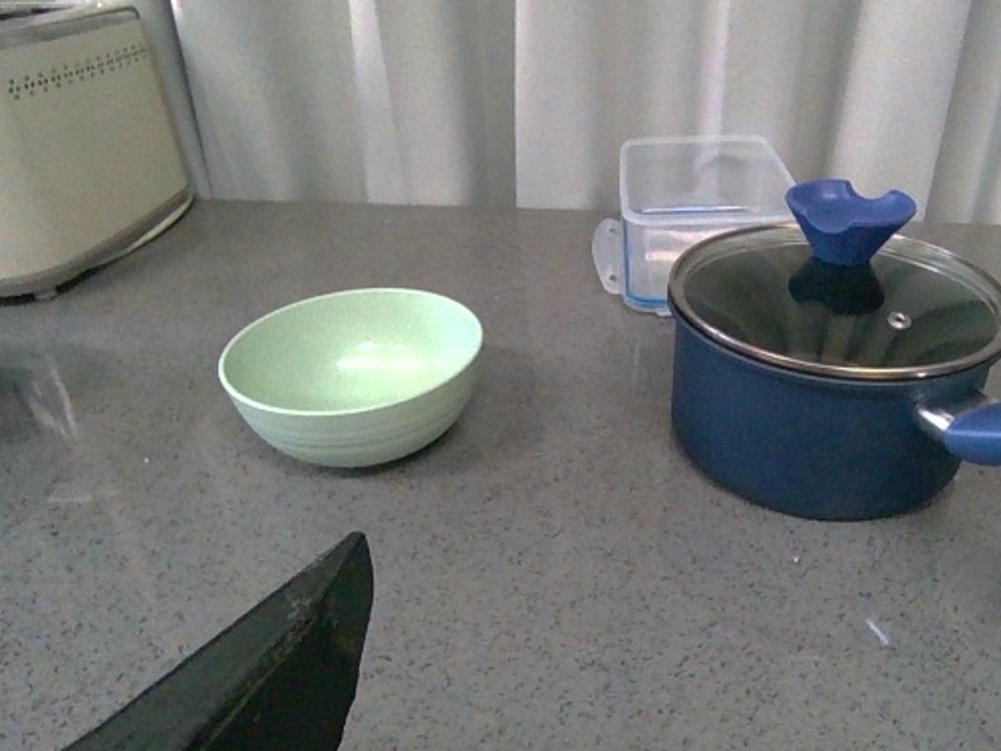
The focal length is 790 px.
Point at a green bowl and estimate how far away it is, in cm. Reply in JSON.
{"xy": [352, 374], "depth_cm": 47.4}
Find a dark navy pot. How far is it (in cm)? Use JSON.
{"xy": [839, 370], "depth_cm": 33.6}
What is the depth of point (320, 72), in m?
0.745
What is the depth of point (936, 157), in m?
0.739
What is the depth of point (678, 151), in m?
0.742
